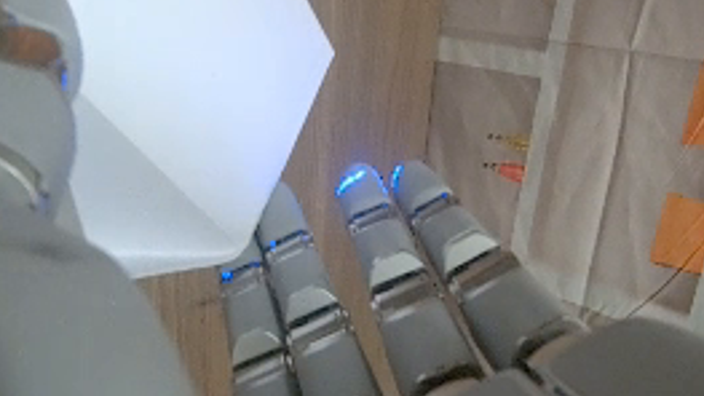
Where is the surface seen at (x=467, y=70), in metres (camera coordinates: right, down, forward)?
(0.109, -0.107, 0.591)

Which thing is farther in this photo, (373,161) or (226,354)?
(373,161)

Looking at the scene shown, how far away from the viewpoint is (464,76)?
0.593m

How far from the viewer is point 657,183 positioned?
0.497m

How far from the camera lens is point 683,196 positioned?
487 millimetres

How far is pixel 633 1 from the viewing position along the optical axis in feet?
1.614

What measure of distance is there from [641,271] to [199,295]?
367 mm

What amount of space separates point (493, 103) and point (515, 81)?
2.6 cm

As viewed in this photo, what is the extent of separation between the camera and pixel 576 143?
0.533 m

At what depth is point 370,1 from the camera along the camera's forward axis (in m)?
0.513

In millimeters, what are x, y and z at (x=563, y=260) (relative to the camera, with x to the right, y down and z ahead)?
(194, 56, 553)

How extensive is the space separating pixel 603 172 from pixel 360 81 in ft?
0.718

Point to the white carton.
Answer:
(137, 22)

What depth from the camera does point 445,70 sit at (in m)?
0.606

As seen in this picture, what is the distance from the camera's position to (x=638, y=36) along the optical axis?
49.2 centimetres

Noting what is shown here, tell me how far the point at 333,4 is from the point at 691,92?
0.279m

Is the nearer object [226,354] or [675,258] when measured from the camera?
[226,354]
